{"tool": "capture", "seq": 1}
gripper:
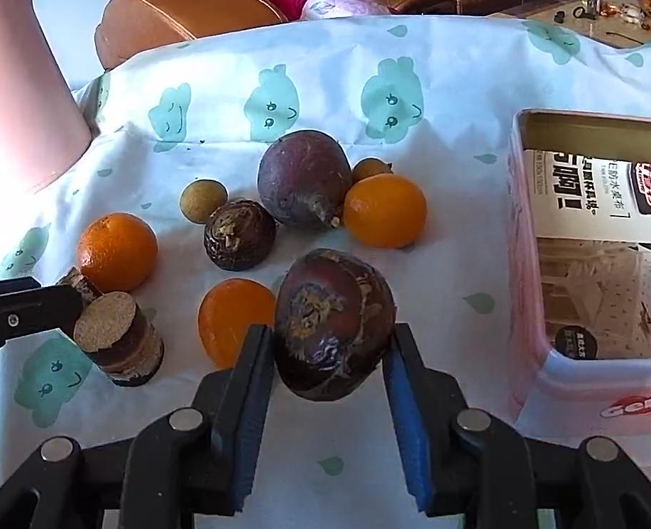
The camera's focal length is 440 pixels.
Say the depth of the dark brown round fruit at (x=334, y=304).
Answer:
Approx. 0.108 meters
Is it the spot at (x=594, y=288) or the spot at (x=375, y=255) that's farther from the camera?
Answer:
The spot at (x=375, y=255)
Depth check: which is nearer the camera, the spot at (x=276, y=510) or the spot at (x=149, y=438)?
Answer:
The spot at (x=149, y=438)
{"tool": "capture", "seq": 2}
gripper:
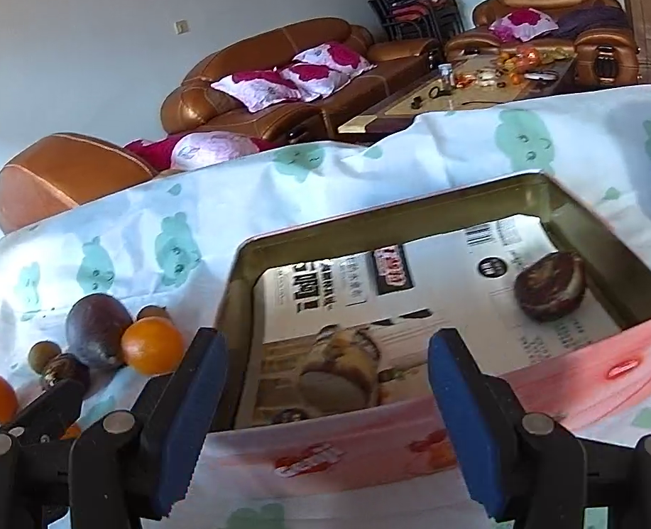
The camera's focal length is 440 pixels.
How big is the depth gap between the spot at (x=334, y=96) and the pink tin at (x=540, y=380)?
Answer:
Approx. 2.303 meters
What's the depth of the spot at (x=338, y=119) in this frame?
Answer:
Approx. 2.333 meters
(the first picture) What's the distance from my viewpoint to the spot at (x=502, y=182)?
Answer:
Approx. 0.234 meters
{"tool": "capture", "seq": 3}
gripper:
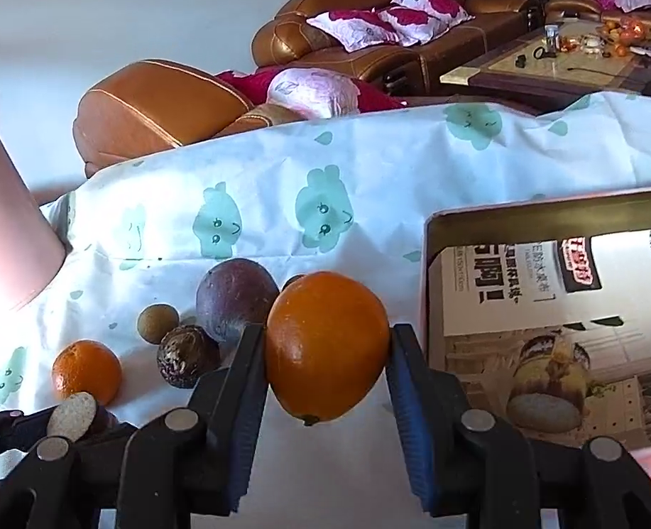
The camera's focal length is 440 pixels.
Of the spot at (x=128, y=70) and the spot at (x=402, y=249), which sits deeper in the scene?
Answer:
The spot at (x=128, y=70)
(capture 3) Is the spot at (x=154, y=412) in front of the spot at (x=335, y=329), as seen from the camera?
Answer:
No
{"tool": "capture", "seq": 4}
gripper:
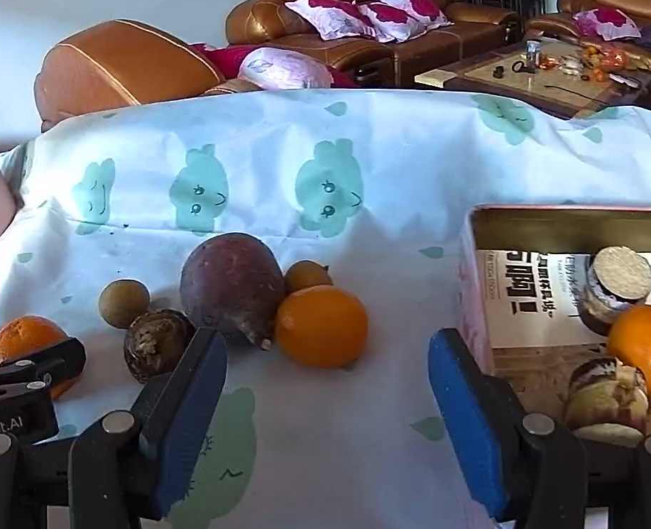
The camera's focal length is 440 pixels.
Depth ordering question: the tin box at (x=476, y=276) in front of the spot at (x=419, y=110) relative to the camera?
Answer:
Yes
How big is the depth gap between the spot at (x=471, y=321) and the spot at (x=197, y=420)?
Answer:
Approx. 0.064 meters
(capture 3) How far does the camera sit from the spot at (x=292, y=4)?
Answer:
Approx. 2.406 meters
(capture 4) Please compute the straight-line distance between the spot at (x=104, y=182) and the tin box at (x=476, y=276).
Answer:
Approx. 0.278 meters
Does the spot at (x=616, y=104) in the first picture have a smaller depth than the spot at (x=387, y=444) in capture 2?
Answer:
No
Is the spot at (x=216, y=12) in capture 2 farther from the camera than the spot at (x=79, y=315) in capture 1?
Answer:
Yes
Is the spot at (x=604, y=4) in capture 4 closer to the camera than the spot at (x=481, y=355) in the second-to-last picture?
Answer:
No
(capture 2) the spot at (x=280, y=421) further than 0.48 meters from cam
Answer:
No
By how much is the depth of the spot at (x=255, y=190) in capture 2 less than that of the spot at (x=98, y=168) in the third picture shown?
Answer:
1.382 meters
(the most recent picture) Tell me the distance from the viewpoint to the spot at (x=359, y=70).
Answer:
Approx. 1.927 meters
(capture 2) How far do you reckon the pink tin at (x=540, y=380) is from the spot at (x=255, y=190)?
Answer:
Approx. 0.252 meters
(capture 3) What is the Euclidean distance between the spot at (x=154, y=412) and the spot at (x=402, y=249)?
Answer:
Approx. 0.187 meters
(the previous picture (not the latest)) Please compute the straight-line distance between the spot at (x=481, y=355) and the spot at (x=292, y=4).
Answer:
Approx. 2.785 meters
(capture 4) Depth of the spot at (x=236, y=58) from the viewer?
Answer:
Approx. 1.277 meters
